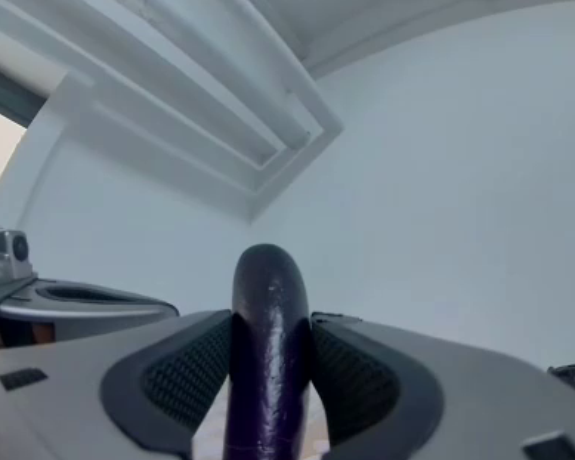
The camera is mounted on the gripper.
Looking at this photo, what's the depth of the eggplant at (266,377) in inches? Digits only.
3.7
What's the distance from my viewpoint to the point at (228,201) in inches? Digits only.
39.7
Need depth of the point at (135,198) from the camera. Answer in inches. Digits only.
27.3
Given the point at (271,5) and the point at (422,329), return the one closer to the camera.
point at (422,329)
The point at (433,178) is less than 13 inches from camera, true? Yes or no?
no
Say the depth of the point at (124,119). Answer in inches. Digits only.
25.5
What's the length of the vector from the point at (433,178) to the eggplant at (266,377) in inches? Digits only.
29.5
